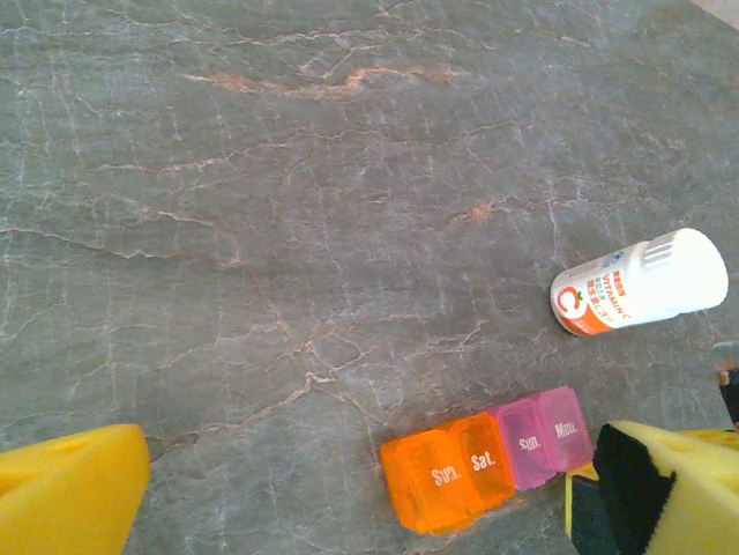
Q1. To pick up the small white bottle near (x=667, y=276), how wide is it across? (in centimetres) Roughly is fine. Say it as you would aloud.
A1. four centimetres

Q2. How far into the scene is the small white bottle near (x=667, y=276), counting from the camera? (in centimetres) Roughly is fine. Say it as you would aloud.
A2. twenty-two centimetres

